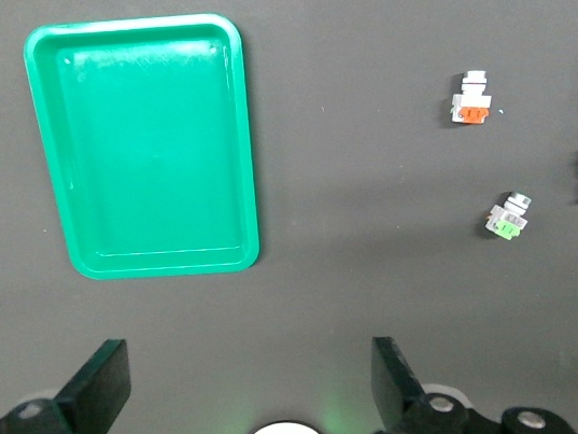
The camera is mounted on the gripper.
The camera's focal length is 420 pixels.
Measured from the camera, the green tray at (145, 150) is 552 mm away.
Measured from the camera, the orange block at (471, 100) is 518 mm away.
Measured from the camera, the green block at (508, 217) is 573 mm away.
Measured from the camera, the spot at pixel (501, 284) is 630 mm away.
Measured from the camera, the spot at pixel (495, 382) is 684 mm away.
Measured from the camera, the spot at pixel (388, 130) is 555 mm away.
